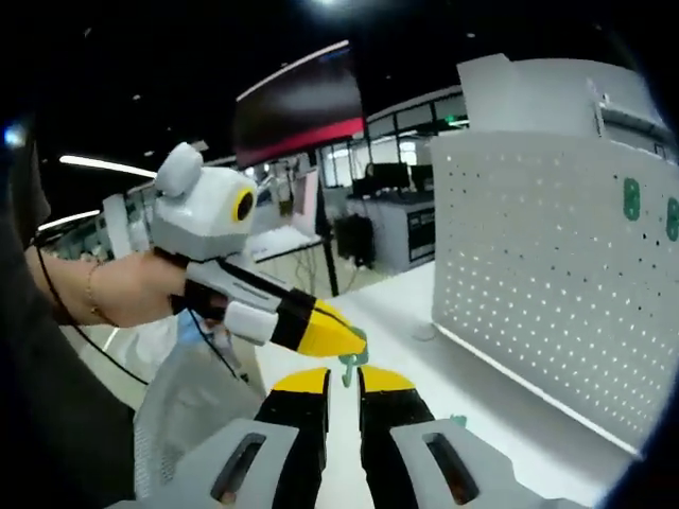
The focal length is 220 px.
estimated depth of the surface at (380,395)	8 cm.
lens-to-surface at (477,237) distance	30 cm.
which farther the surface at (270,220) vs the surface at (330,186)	The surface at (330,186).
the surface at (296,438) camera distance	5 cm.
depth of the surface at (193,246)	12 cm.
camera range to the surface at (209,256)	13 cm.
